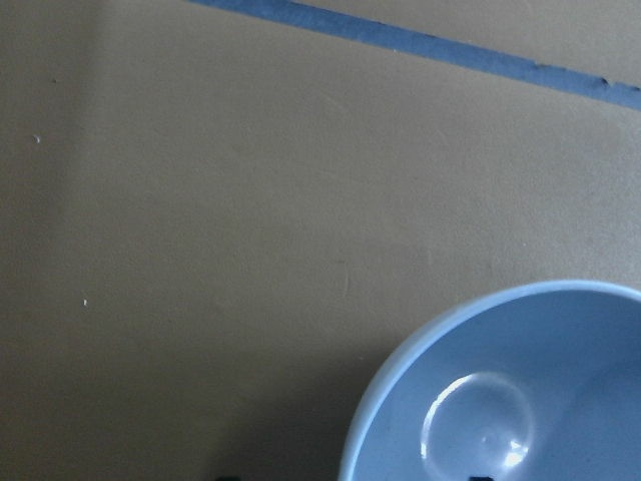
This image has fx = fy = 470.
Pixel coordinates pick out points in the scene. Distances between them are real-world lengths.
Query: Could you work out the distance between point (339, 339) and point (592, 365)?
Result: 94 millimetres or so.
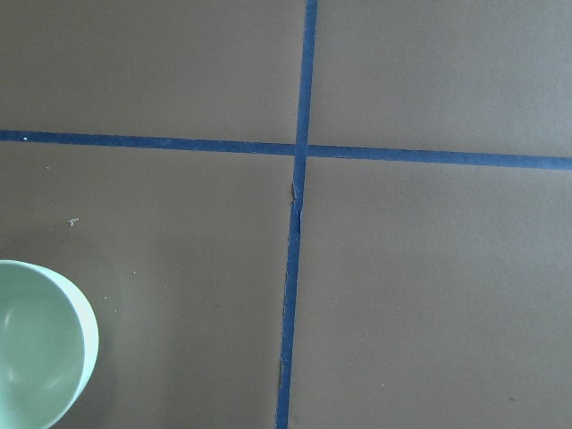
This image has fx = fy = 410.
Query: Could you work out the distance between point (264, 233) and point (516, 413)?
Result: 252 millimetres or so.
